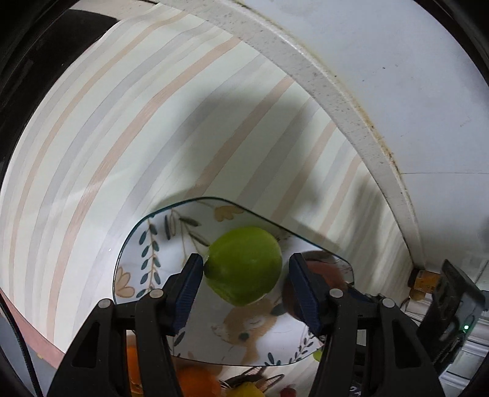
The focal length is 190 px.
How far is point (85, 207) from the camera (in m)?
0.12
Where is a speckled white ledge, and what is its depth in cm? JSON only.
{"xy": [306, 70], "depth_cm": 16.0}
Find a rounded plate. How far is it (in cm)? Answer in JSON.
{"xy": [144, 275], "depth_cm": 13.4}
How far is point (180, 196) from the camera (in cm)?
15.5
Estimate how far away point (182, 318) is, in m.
0.07
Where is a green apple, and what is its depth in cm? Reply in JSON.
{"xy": [244, 266], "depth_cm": 11.7}
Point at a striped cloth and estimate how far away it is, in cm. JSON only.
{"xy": [122, 122], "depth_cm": 12.9}
